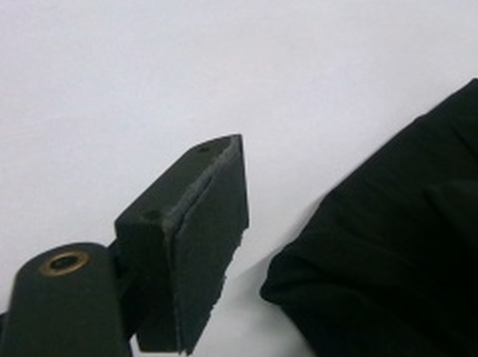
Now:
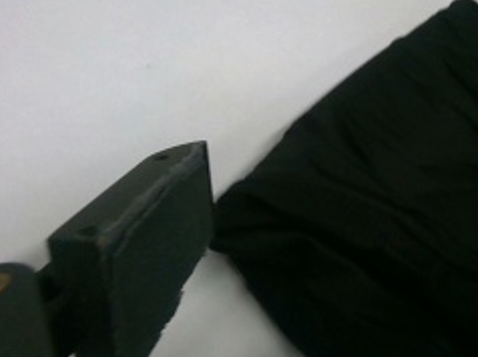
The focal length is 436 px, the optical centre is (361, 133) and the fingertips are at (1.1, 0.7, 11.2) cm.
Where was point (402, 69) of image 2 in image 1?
[416, 141]
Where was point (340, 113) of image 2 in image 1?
[363, 182]
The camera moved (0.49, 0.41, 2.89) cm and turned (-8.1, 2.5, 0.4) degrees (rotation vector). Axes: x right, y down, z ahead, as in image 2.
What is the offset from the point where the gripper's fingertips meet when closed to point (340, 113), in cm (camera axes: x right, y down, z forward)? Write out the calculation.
In image 1: (363, 182)
Lens distortion: small
Corrected for the turn = (363, 182) rotated by (8.1, -2.5, -0.4) degrees = (344, 120)
Disparity in y = 120 - 113 = 7 px, too small to triangulate
Depth by eye: about 16.9 cm
Right of the camera = (x - centre x) * depth / focal length = (340 - 361) * 16.9 / 436 = -0.8 cm
Down from the camera = (y - centre y) * depth / focal length = (113 - 133) * 16.9 / 436 = -0.8 cm
Offset = (right, down, depth) - fingertips = (-0.8, -0.8, 16.9) - (1.1, 0.7, 11.2) = (-1.9, -1.5, 5.7) cm
Between the fingers? no
